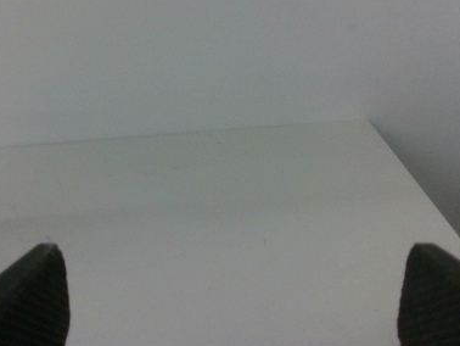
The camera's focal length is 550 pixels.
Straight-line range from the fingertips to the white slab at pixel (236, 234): 0.35m.
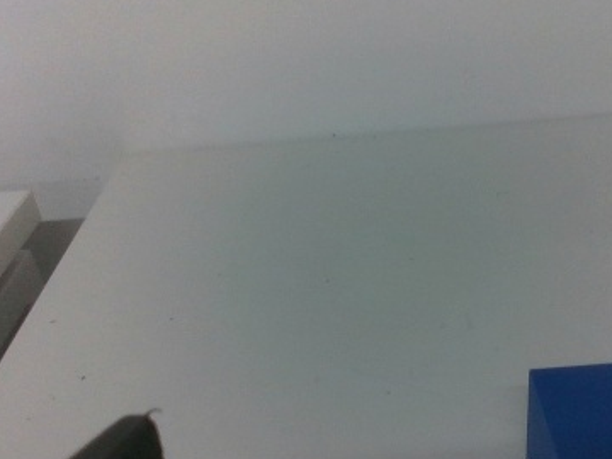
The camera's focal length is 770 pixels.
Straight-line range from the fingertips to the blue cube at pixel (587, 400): 0.18m.
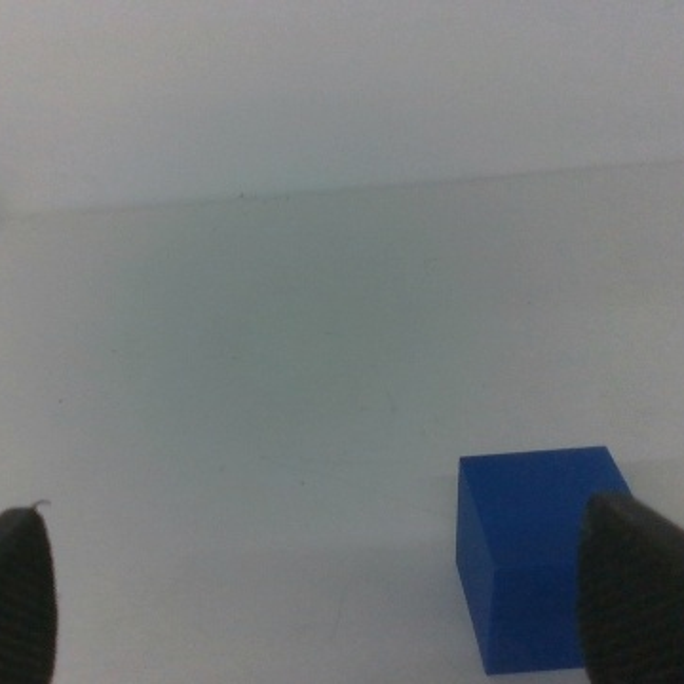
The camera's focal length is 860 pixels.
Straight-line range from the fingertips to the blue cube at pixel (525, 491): 0.18m.
